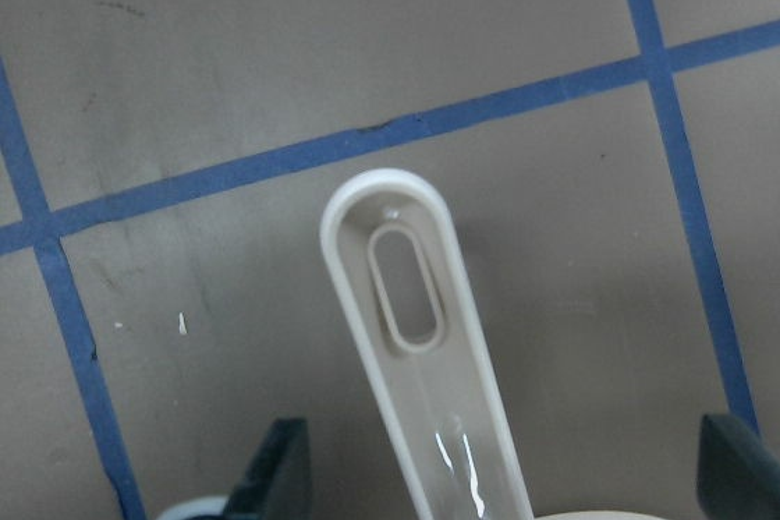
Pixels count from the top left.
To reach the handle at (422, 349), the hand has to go left.
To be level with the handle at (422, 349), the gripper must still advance 89 mm.
